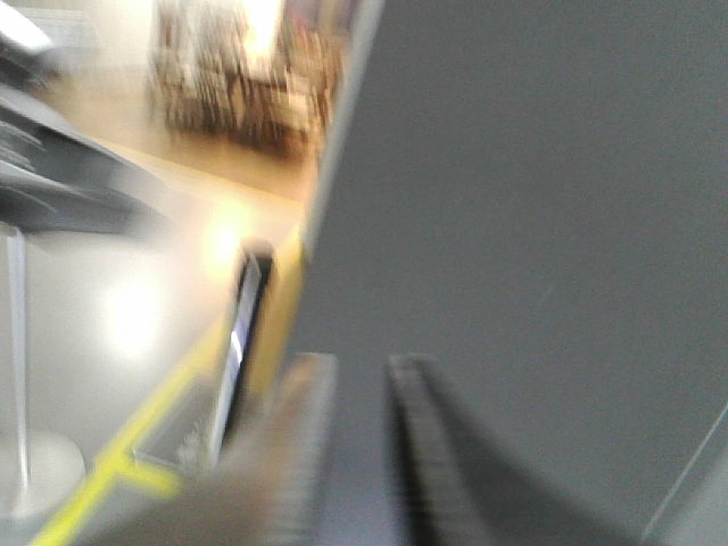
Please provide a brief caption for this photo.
Tilted, blurry indoor view beside a grey panel
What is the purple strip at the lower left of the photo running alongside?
The strip is yellow, not purple; it runs along a grey surface.
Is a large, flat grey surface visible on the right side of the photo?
Yes, it is visible.
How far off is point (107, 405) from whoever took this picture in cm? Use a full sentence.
The camera's distance to point (107, 405) comes out to 171.3cm.
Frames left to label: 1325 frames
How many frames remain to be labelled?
1325 frames
